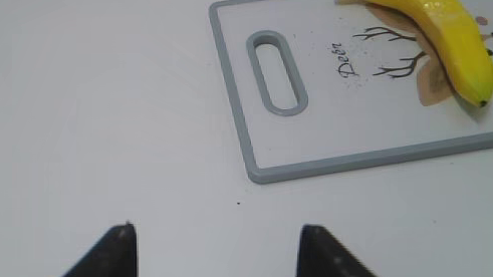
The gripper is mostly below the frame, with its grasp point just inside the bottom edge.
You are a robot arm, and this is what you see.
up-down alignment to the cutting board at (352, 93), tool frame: down: 1.9 inches
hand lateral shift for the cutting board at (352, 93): right: 4.9 inches
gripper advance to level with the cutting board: 12.6 inches
